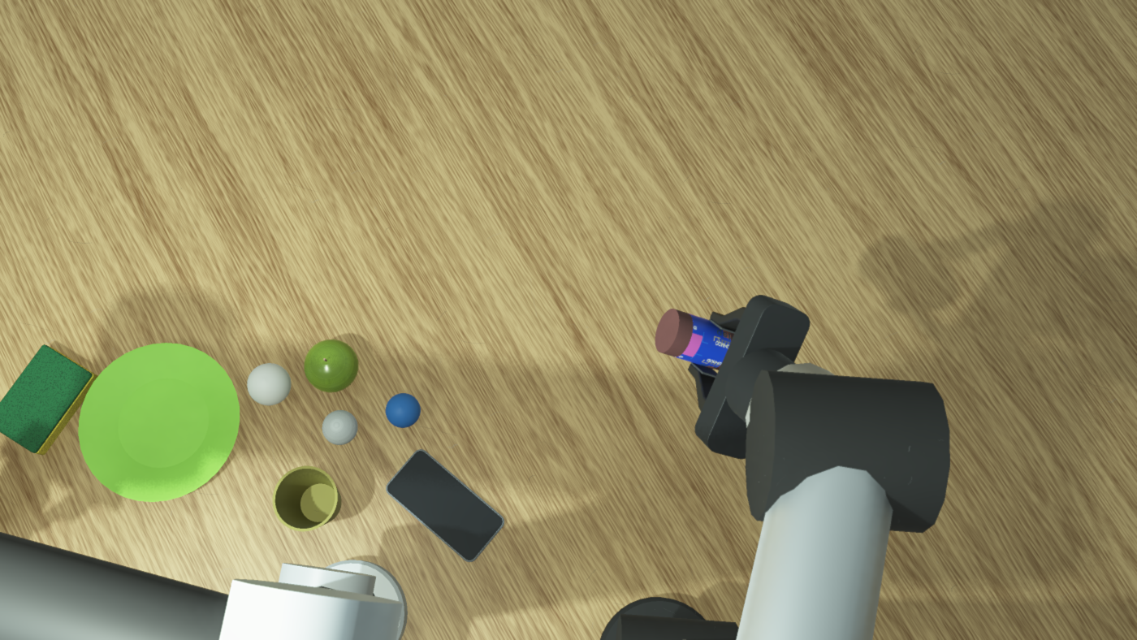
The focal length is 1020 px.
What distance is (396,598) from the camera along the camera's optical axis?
3.906ft

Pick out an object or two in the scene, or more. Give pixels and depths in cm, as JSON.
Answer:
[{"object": "cup", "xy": [306, 499], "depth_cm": 124.7}, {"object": "ball", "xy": [339, 427], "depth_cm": 123.0}]

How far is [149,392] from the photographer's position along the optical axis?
1.275 metres

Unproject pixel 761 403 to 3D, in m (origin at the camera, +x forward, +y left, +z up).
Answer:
(0.746, -0.141, -0.061)

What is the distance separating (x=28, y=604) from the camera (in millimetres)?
597

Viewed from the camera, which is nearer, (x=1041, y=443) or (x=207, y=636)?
(x=207, y=636)

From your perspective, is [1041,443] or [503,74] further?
[503,74]

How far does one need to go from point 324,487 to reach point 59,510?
1.056ft

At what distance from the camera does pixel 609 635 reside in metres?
1.184

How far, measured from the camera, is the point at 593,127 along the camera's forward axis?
1.375m

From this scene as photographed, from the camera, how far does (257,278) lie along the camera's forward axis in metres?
1.317

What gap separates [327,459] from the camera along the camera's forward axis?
1.263 metres

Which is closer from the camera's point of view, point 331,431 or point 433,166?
point 331,431

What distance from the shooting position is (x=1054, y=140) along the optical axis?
138.2 centimetres

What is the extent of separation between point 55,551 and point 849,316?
97.5 centimetres

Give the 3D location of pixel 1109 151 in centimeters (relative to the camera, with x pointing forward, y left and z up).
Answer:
(137.9, -73.1, 22.8)

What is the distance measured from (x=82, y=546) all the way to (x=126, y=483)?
3.57 inches

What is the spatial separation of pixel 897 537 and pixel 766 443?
0.622 metres
